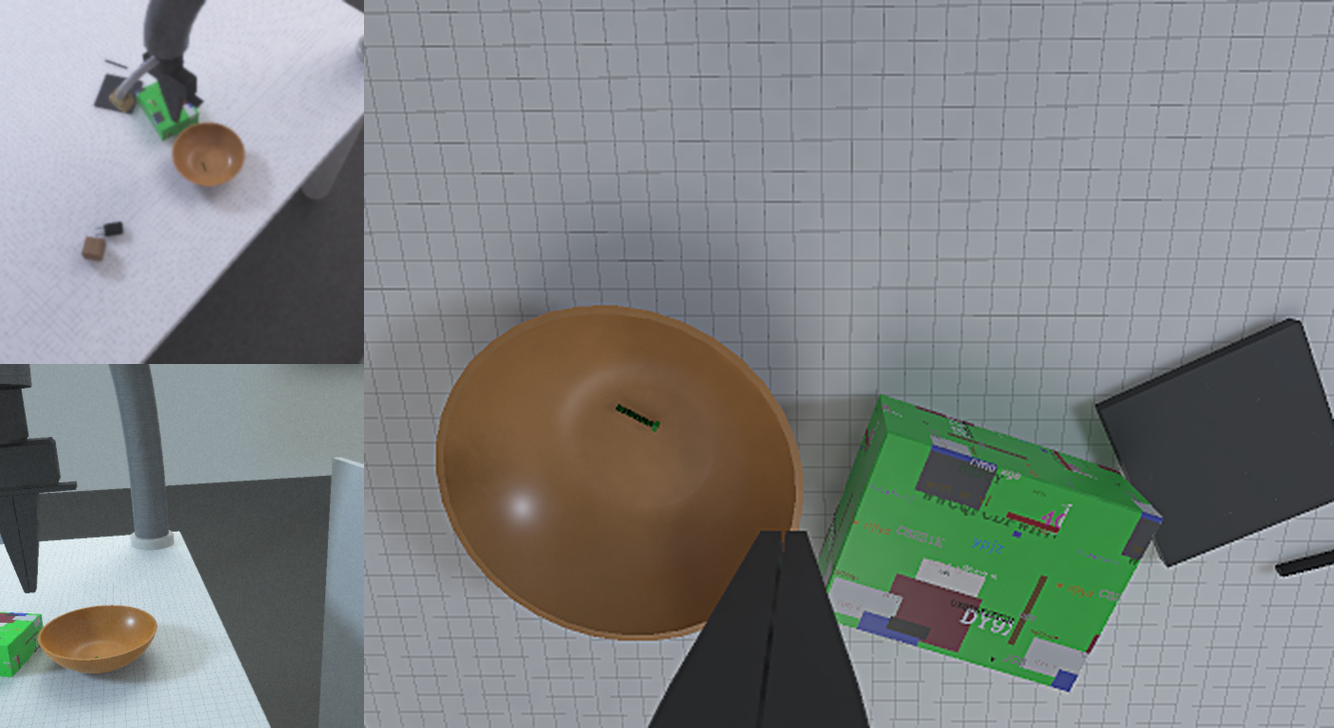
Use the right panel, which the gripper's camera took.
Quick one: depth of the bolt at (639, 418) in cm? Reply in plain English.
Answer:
Close to 25.2 centimetres.
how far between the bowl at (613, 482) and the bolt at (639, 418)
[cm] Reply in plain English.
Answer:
About 3.5 centimetres apart.
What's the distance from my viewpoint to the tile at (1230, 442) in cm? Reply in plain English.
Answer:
25.9 centimetres or so.
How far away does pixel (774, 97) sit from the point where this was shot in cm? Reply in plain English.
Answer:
Estimated at 22.3 centimetres.
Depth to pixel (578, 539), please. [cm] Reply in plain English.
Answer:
Depth: 26.1 centimetres.
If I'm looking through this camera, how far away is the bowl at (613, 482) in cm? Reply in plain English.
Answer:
Roughly 26.3 centimetres from the viewpoint.
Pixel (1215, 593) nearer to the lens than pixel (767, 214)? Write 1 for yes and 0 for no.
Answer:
0
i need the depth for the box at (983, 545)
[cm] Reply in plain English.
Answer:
Around 23.3 centimetres.
